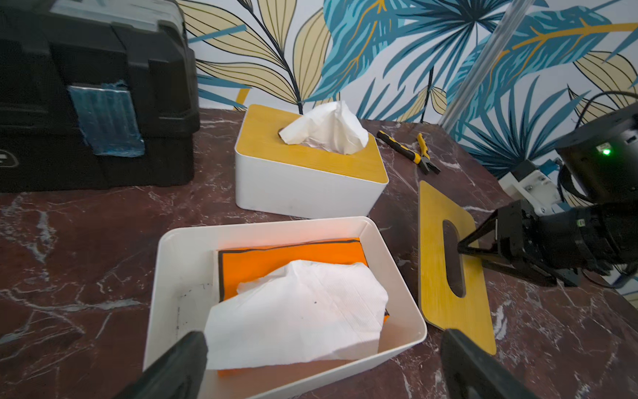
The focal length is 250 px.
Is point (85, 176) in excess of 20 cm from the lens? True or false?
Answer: True.
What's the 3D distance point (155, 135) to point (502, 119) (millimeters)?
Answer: 847
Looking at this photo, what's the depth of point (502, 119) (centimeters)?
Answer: 70.5
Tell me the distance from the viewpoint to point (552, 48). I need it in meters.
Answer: 0.594
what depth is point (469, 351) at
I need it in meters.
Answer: 0.078
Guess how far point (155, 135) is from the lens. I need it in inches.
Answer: 11.1
